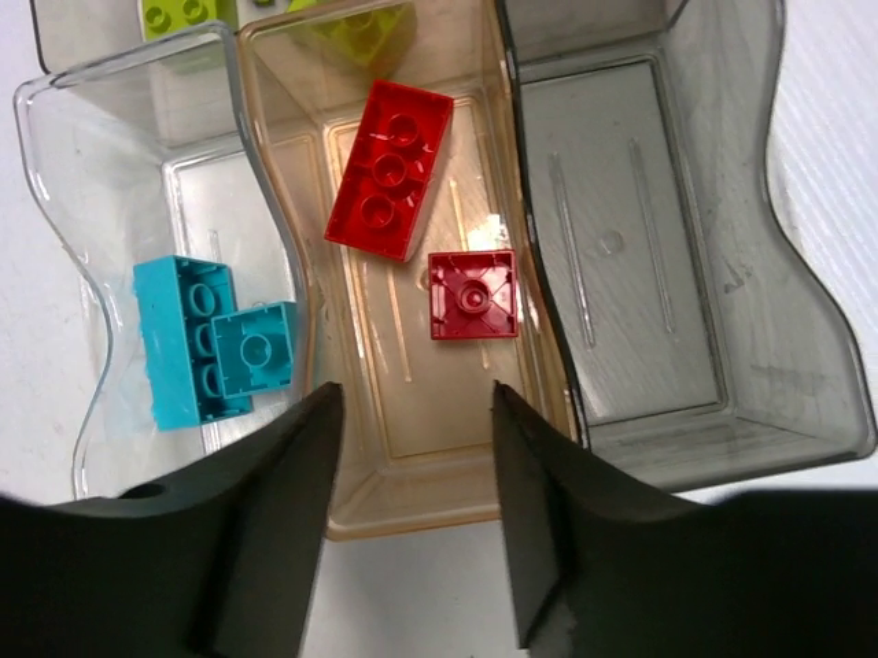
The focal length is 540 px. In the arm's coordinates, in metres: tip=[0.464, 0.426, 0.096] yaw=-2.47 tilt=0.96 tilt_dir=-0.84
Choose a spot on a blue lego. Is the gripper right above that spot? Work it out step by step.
Blue lego: pixel (254, 339)
Spot straight below the gripper: (439, 390)
Error right in the picture ~ -0.068 m
Error up in the picture ~ 0.019 m
Picture right, in the arm's axes = (cos(yaw), sin(yaw)) = (cos(-2.47), sin(-2.47)) = (-0.783, -0.622)
Picture up, in the arm's axes = (-sin(yaw), cos(yaw)) = (0.622, -0.783)
Move = error right * picture right + error up * picture up = -0.068 * (-0.783, -0.622) + 0.019 * (0.622, -0.783) = (0.065, 0.027) m
Target = tip + move = (0.464, 0.426) + (0.065, 0.027) = (0.529, 0.453) m
Distance to move = sqrt(0.065**2 + 0.027**2) = 0.070 m
Lined up (within 0.02 m)? 0.070 >= 0.02, so no
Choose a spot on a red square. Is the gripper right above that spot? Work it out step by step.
Red square: pixel (473, 284)
Spot straight below the gripper: (439, 390)
Error right in the picture ~ 0.015 m
Error up in the picture ~ 0.039 m
Picture right, in the arm's axes = (cos(yaw), sin(yaw)) = (cos(-2.47), sin(-2.47)) = (-0.783, -0.622)
Picture up, in the arm's axes = (-sin(yaw), cos(yaw)) = (0.622, -0.783)
Move = error right * picture right + error up * picture up = 0.015 * (-0.783, -0.622) + 0.039 * (0.622, -0.783) = (0.013, -0.040) m
Target = tip + move = (0.464, 0.426) + (0.013, -0.040) = (0.477, 0.386) m
Distance to move = sqrt(0.013**2 + (-0.040)**2) = 0.042 m
Lined up (within 0.02 m)? 0.042 >= 0.02, so no
